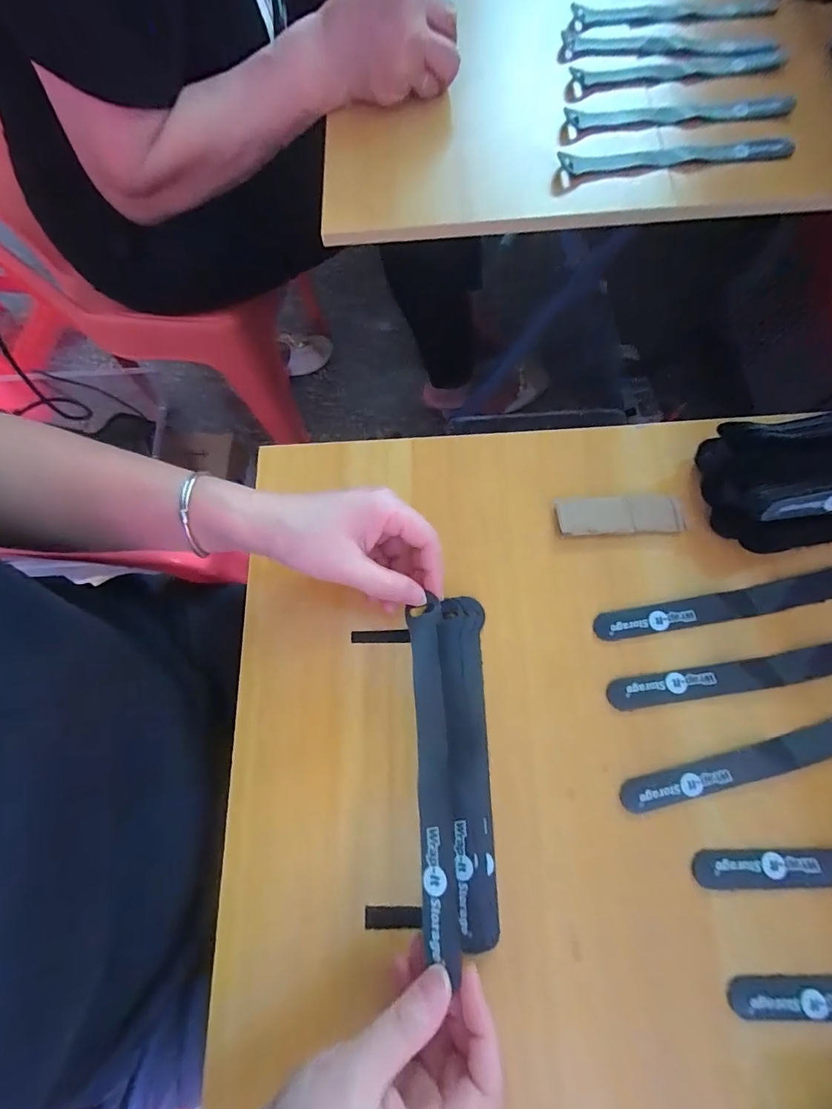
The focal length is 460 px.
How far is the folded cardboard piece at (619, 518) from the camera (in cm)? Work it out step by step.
Edge pixels: (555, 518), (683, 514)
Real size ≈ 9.4 cm
Apparent size = √((683 − 555)² + (518 − 514)²) = 128 px
Distance from the camera = focal length × real size / apparent size = 460 × 9.4 / 128 = 33.8 cm
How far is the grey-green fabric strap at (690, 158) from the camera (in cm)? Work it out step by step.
Edge pixels: (560, 166), (794, 150)
Real size ≈ 20.9 cm
Apparent size = √((794 − 560)² + (166 − 150)²) = 235 px
Distance from the camera = focal length × real size / apparent size = 460 × 20.9 / 235 = 40.9 cm
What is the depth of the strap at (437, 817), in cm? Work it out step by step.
Edge pixels: (432, 595), (452, 989)
Real size ≈ 22.9 cm
Apparent size = √((452 − 432)² + (989 − 595)²) = 395 px
Distance from the camera = focal length × real size / apparent size = 460 × 22.9 / 395 = 26.7 cm
